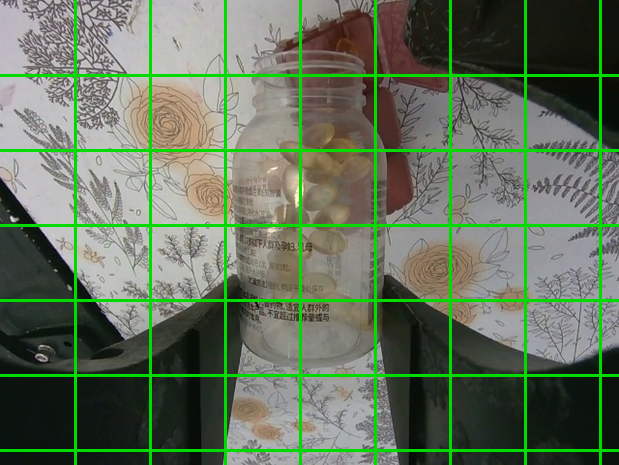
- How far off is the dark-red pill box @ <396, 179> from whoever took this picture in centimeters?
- Roughly 16.6 cm.
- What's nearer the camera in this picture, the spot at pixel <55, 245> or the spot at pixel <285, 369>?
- It's the spot at pixel <55, 245>.
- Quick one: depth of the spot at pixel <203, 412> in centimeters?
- Roughly 9.2 cm from the viewpoint.
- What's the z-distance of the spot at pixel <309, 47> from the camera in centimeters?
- I'd say 13.8 cm.
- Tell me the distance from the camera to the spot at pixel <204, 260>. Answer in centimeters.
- It's 23.7 cm away.
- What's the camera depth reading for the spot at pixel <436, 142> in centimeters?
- It's 18.4 cm away.
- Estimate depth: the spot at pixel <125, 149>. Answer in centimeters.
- I'd estimate 19.5 cm.
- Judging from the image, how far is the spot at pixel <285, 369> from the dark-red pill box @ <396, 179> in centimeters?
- Approximately 19.5 cm.
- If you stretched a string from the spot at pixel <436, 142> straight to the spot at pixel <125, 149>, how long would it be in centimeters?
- Best guess: 15.8 cm.
